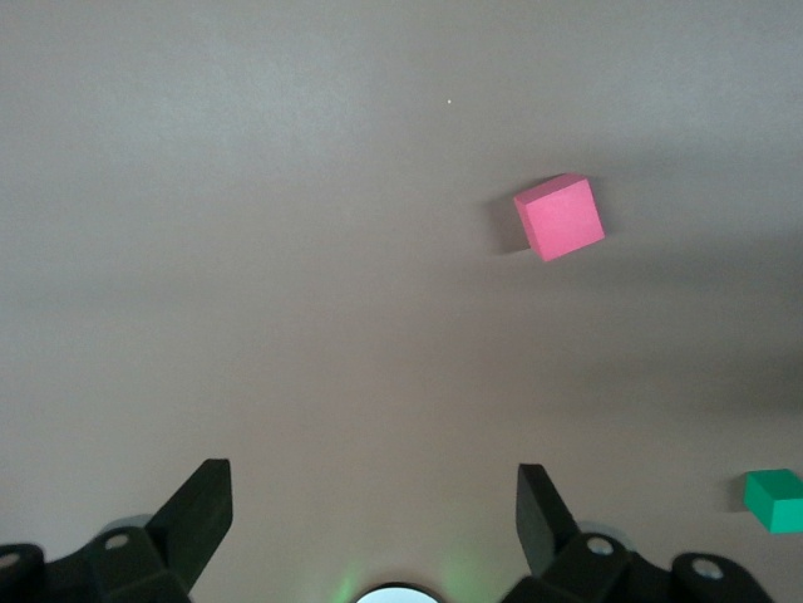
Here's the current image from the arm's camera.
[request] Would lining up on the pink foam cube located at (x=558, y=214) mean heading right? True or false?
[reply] true
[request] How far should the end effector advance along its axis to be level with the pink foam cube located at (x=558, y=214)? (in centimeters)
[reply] 29.6 centimeters
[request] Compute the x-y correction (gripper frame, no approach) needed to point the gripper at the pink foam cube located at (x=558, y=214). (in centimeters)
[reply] 15.2 centimeters right and 12.2 centimeters up
